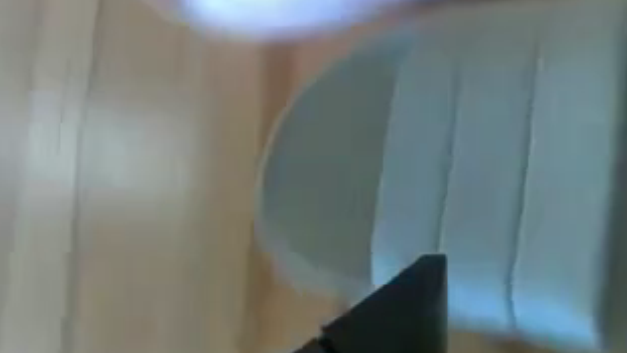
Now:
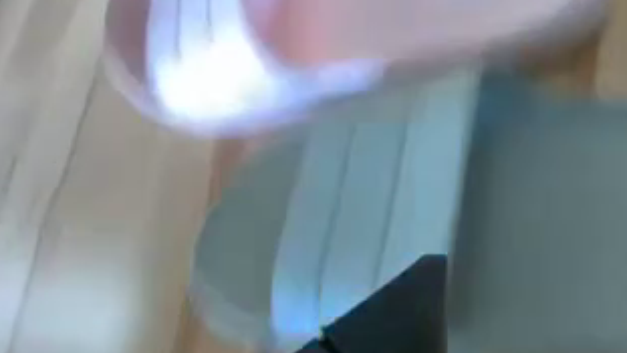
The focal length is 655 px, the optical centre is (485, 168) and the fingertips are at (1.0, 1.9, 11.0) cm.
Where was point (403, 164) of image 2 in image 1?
[535, 100]
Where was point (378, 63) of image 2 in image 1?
out of view
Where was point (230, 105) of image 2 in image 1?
[276, 12]
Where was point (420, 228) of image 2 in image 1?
[566, 176]
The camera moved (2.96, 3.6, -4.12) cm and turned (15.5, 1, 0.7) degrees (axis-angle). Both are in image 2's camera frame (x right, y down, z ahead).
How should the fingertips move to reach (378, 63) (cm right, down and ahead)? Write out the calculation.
Match in image 1: out of view, so can't triangulate
Depth ≈ 25.8 cm
Right of the camera = (x − centre x) × depth ÷ focal length = (378 − 485) × 25.8 ÷ 655 = -4.2 cm
Down from the camera = (y − centre y) × depth ÷ focal length = (63 − 168) × 25.8 ÷ 655 = -4.1 cm
Offset = (right, down, depth) − fingertips = (-4.2, -4.1, 25.8) − (1.0, 1.9, 11.0) = (-5.2, -6.0, 14.8) cm
Between the fingers? no
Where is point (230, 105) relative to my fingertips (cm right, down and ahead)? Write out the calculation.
Match in image 1: (276, 12)
Lens distortion: small
Corrected for the turn = (276, 12) rotated by (-15.5, -1, -0.7) degrees = (268, 194)
Disparity in y = 194 − 105 = 89 px
Pixels from centre = 194 − 168 = 26 px
Depth = (focal length × move down − pixels from centre × move ahead) ÷ disparity = (655 × 3.6 − 26 × (-4.12)) ÷ 89 = (2358 − (-107.12)) ÷ 89 = 2465.12 ÷ 89 = 27.7 cm
Right of the camera = (x − centre x) × depth ÷ focal length = (230 − 485) × 27.7 ÷ 655 = -10.8 cm
Down from the camera = (y − centre y) × depth ÷ focal length = (105 − 168) × 27.7 ÷ 655 = -2.7 cm
Offset = (right, down, depth) − fingertips = (-10.8, -2.7, 27.7) − (1.0, 1.9, 11.0) = (-11.8, -4.6, 16.7) cm
Between the fingers? no
